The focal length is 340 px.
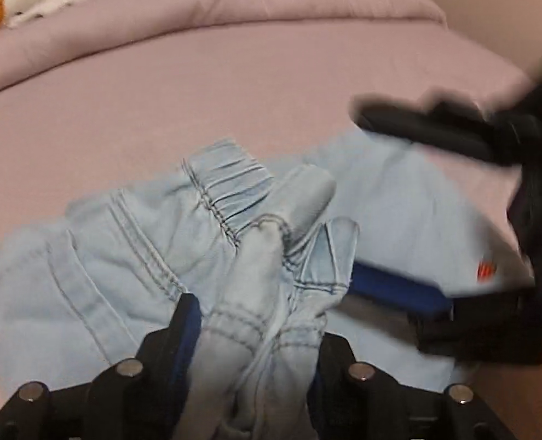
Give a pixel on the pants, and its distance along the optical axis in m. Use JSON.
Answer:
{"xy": [118, 270], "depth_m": 0.153}

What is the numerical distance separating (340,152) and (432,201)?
76 millimetres

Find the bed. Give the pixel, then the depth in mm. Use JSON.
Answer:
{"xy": [140, 95], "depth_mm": 324}

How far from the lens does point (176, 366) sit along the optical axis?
8.1cm

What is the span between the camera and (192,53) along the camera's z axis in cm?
40.6

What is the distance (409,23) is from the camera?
64.1 centimetres

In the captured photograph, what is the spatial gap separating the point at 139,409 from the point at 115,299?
9.0cm

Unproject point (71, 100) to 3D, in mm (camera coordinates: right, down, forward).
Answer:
(-227, -139, 320)

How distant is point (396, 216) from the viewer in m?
0.208

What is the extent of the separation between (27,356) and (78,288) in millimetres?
46

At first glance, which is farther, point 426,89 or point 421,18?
point 421,18

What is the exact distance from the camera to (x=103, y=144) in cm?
26.4

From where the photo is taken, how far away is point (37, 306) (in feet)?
0.455

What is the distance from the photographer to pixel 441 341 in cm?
13.8

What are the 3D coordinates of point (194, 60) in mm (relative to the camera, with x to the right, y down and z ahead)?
(-95, -205, 388)

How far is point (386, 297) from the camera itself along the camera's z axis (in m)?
0.147

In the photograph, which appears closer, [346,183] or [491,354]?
[491,354]

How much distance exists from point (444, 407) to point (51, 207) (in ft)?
0.854

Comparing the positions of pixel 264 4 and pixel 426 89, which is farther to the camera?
pixel 264 4
